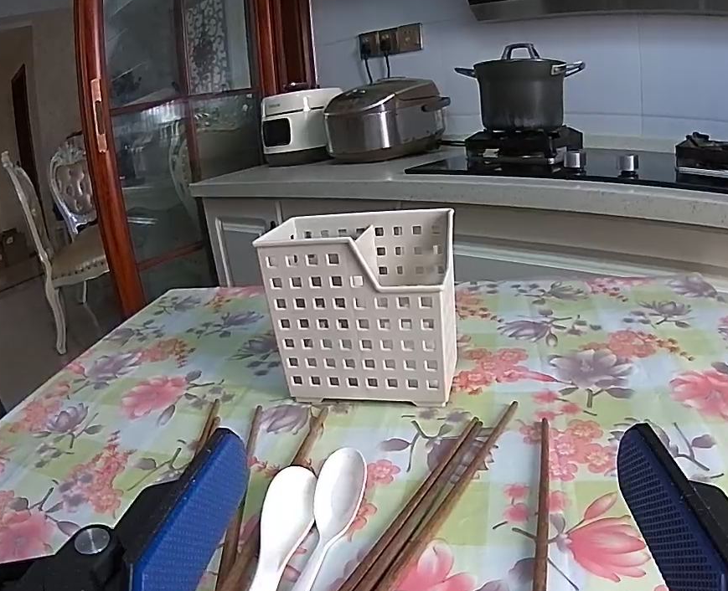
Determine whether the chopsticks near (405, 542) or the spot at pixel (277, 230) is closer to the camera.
The chopsticks near (405, 542)
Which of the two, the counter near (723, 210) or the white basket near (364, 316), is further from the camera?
The counter
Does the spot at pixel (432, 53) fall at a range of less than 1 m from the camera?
Nope
